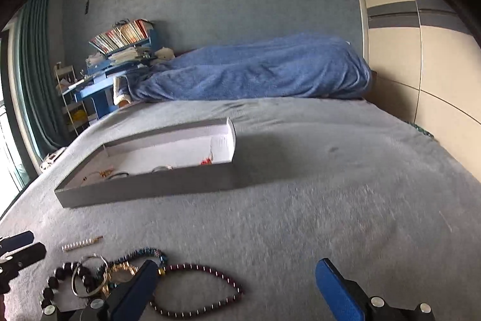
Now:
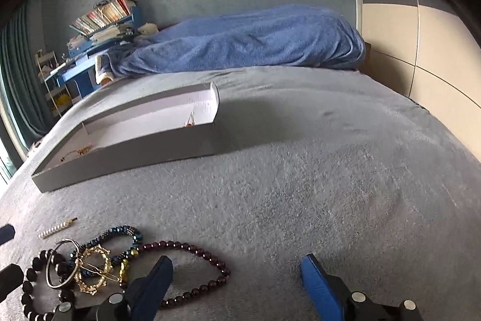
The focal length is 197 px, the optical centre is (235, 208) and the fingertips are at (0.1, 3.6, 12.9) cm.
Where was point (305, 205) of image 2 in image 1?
[309, 236]
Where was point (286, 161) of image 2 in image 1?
[294, 198]
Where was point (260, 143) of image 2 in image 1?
[271, 180]
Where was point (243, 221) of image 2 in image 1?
[256, 249]
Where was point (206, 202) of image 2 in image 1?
[224, 232]
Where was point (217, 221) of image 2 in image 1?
[234, 249]
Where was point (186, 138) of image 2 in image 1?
[205, 174]
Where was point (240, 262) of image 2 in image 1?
[253, 283]
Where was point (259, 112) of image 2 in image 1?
[271, 148]
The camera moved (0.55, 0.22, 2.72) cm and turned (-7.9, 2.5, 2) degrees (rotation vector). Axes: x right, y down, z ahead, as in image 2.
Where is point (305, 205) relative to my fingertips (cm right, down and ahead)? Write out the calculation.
Same point in image 1: (309, 236)
Lens distortion: small
Corrected for the turn = (309, 236) rotated by (7.9, -2.5, -2) degrees = (299, 206)
Parallax in x = 299 - 305 = -6 px, too small to triangulate
Estimated depth ≈ 14.4 cm
Right of the camera ≈ 5.4 cm
Down from the camera ≈ -0.2 cm
Offset = (right, down, depth) - fingertips = (5.4, -0.2, 14.4) - (0.1, 3.6, 12.9) = (5.3, -3.8, 1.5) cm
Between the fingers? no
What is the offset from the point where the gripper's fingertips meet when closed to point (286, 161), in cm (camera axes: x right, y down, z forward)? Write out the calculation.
Same point in image 1: (294, 198)
Lens distortion: small
Corrected for the turn = (294, 198) rotated by (7.9, -2.5, -2) degrees = (285, 169)
Parallax in y = 169 - 161 = 8 px, too small to triangulate
Estimated depth ≈ 18.2 cm
Right of the camera ≈ 4.9 cm
Down from the camera ≈ -4.5 cm
Offset = (right, down, depth) - fingertips = (4.9, -4.5, 18.2) - (0.1, 3.6, 12.9) = (4.8, -8.1, 5.3) cm
Between the fingers? no
